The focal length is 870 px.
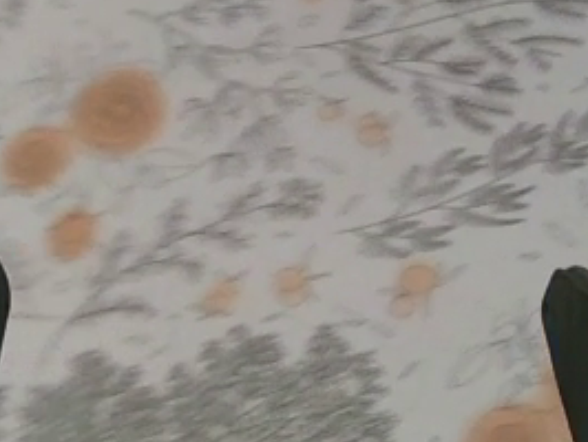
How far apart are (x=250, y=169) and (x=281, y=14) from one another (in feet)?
0.226

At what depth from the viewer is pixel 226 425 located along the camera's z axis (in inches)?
12.81

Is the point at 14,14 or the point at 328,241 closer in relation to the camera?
the point at 328,241

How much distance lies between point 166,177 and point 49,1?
103 millimetres

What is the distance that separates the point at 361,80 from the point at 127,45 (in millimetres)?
103

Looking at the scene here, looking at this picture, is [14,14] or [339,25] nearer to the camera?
[339,25]

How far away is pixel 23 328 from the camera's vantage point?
1.134 ft

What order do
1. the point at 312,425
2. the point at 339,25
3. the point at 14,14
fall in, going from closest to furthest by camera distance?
1. the point at 312,425
2. the point at 339,25
3. the point at 14,14

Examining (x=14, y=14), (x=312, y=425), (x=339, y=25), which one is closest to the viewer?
(x=312, y=425)

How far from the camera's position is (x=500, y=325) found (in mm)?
320

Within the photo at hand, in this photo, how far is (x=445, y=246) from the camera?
0.330 m

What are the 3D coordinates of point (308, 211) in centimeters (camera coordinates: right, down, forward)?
(0.5, -0.4, 34.1)

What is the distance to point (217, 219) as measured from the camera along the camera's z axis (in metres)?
0.345

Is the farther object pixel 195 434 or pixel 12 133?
pixel 12 133

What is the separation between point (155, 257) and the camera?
34.5 cm

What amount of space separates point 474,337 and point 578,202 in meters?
0.064

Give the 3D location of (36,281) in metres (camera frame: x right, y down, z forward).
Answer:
(-0.104, 0.024, 0.349)

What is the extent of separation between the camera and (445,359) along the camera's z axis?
1.050ft

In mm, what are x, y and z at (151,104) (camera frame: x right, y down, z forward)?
(-60, -49, 361)

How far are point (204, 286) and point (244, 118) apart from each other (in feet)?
0.231

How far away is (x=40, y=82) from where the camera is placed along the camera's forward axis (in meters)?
0.371

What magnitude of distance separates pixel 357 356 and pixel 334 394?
1.6cm

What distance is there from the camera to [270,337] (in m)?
0.331
